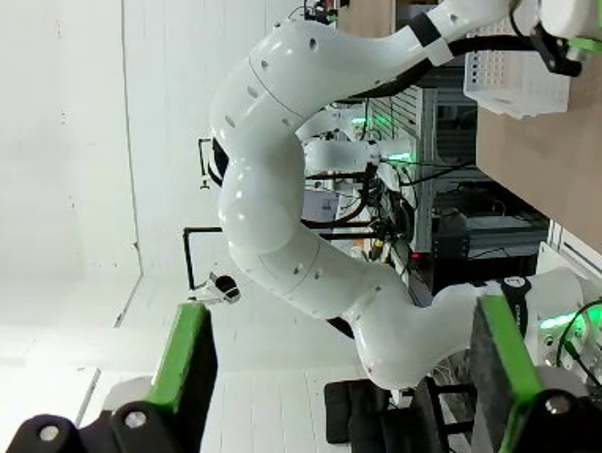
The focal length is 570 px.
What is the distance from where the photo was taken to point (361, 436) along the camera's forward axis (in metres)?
2.613

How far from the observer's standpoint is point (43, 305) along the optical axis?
428.8 centimetres

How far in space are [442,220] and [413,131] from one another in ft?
1.472

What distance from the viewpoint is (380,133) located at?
2.384m

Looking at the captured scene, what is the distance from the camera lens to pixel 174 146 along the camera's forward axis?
4.510m

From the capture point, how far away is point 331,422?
3.046m

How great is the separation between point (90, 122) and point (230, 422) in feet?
8.499

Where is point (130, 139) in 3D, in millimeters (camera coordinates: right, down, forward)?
(-1377, -679, 4414)

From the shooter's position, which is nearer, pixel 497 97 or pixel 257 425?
pixel 497 97

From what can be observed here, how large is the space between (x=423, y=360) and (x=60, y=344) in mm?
3584

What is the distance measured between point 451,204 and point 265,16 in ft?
8.680

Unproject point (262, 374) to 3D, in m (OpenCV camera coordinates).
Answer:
(-0.248, 0.949, 3.572)

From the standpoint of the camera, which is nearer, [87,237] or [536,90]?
[536,90]

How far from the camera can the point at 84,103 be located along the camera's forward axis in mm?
4243

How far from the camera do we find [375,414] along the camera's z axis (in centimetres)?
269.8

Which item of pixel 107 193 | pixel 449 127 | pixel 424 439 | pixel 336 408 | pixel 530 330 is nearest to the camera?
pixel 530 330

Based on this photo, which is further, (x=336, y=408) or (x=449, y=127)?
(x=336, y=408)

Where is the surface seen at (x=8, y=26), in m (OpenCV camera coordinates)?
(-2.318, -1.522, 3.892)

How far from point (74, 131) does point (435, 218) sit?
3.232 m

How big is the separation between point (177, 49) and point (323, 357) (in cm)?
254.1

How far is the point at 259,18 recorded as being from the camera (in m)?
4.236

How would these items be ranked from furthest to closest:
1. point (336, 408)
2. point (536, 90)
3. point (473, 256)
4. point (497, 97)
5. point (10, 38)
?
point (10, 38) > point (336, 408) > point (473, 256) > point (497, 97) > point (536, 90)

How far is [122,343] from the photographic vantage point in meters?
3.930
